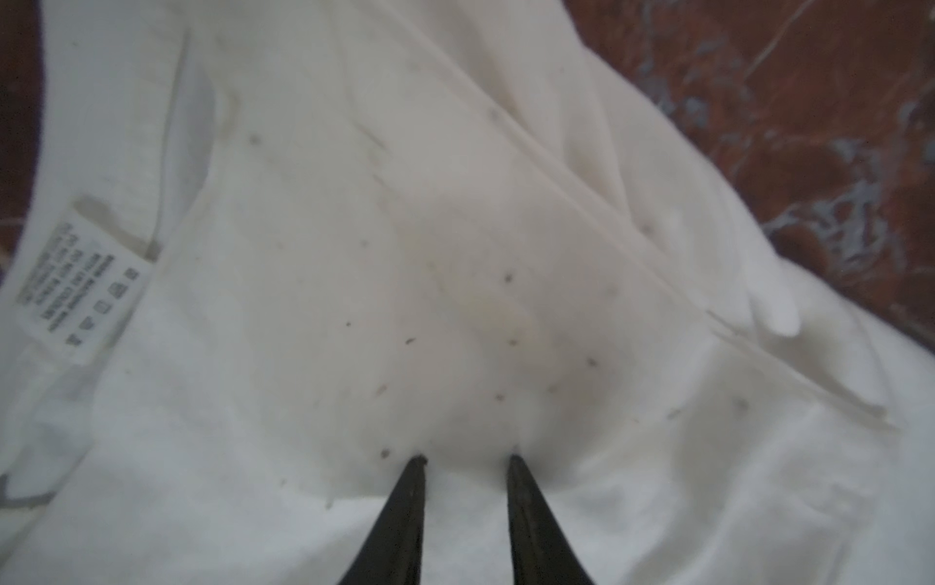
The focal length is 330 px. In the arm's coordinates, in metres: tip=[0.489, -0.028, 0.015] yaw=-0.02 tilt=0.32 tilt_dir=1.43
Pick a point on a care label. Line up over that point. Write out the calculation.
Care label: pixel (85, 283)
Going straight down, the gripper lands at: (463, 481)
Gap right in the picture ~ -0.090 m
Gap up in the picture ~ 0.054 m
Picture right, in the arm's axes = (cos(yaw), sin(yaw)) = (cos(-0.02), sin(-0.02)) = (1.000, -0.020)
Picture up, in the arm's axes = (-sin(yaw), cos(yaw)) = (0.020, 1.000)
Move = gap right * picture right + gap up * picture up = -0.090 * (1.000, -0.020) + 0.054 * (0.020, 1.000) = (-0.089, 0.056) m
Target = tip + move = (0.489, -0.028) + (-0.089, 0.056) = (0.400, 0.028) m
Distance to move = sqrt((-0.089)**2 + 0.056**2) = 0.105 m
Lined up to begin with (within 0.02 m)? 0.105 >= 0.02, so no
